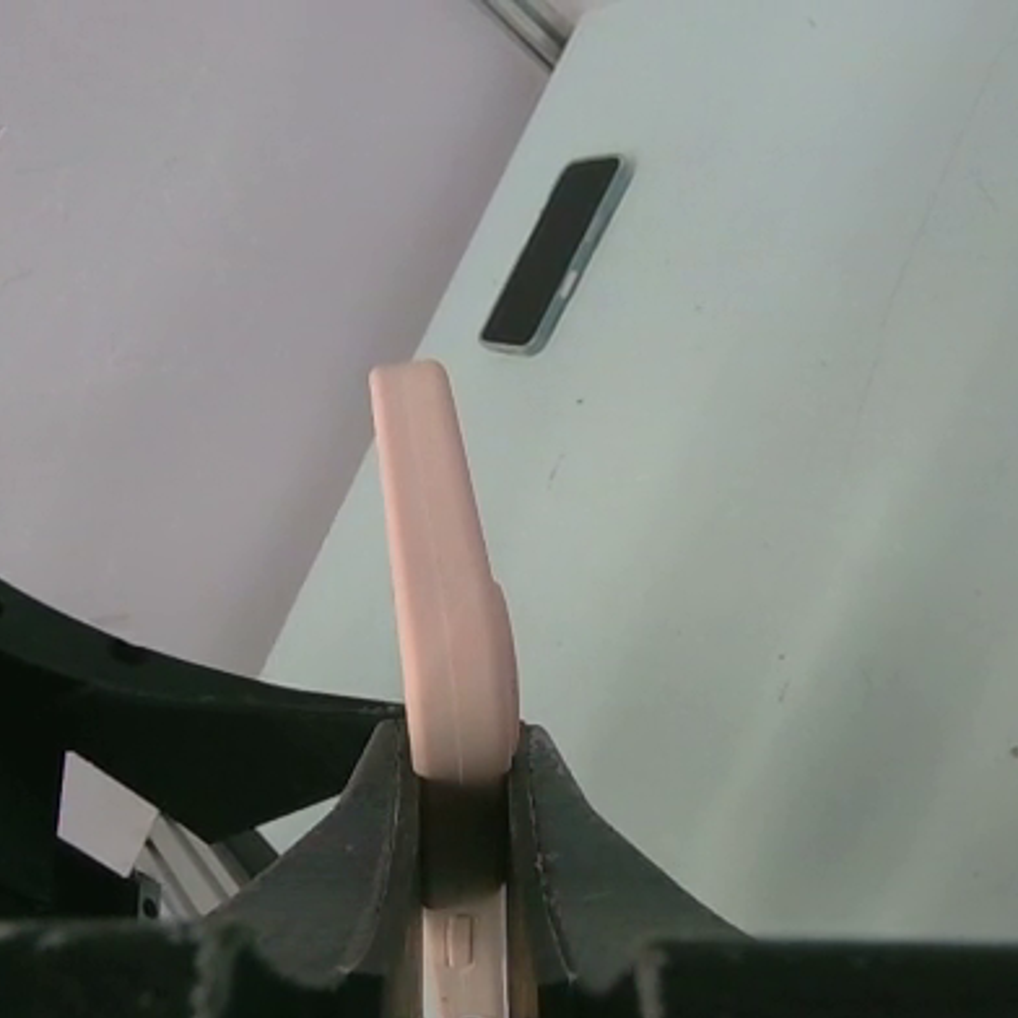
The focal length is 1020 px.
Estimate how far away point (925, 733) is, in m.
0.397
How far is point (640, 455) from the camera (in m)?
0.584
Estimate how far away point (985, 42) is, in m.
0.498
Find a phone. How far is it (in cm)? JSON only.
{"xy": [590, 183], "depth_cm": 71.1}
